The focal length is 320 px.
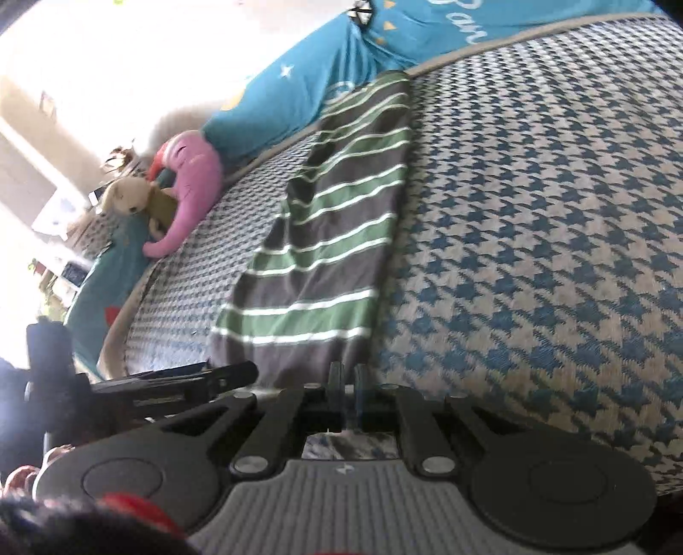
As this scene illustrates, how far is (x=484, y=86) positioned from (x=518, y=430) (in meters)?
0.385

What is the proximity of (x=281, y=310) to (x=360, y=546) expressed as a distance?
0.253 m

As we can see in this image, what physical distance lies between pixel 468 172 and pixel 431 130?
0.346ft

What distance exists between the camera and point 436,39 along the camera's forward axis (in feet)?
1.260

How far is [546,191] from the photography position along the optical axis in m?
0.178

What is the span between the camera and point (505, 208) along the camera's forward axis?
0.194m

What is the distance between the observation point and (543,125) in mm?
209

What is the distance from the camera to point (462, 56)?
0.376 m

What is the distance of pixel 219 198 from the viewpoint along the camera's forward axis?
658 mm

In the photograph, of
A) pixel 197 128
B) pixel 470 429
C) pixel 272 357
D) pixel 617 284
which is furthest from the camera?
pixel 197 128

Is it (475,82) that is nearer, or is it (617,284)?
(617,284)

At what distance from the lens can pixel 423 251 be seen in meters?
0.221

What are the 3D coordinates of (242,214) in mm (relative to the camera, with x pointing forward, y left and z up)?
(535, 185, 147)

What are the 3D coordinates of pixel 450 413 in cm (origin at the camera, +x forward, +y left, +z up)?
(8.0, -2.9, -3.2)

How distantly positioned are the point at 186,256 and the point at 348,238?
1.486ft

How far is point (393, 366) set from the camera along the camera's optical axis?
0.607ft

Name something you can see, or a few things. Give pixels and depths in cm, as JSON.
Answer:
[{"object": "shirt", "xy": [333, 239], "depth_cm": 29.5}]

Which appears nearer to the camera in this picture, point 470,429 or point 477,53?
point 470,429
